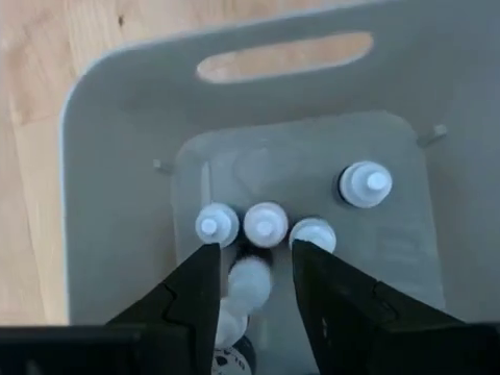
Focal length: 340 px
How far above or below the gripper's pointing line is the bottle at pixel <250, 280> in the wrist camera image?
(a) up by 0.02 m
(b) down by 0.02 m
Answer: (b)
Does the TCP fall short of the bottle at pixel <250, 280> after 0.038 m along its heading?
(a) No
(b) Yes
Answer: (a)
